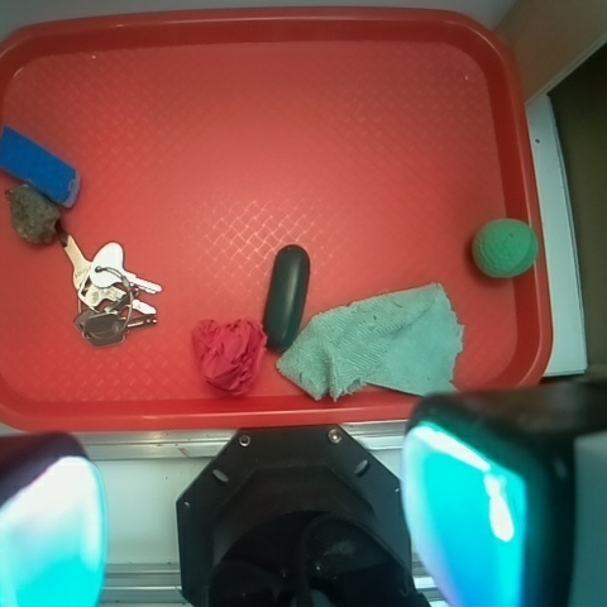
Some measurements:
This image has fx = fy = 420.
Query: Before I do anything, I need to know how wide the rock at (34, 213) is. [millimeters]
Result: Around 33 mm
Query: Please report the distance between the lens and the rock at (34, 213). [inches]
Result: Around 11 in
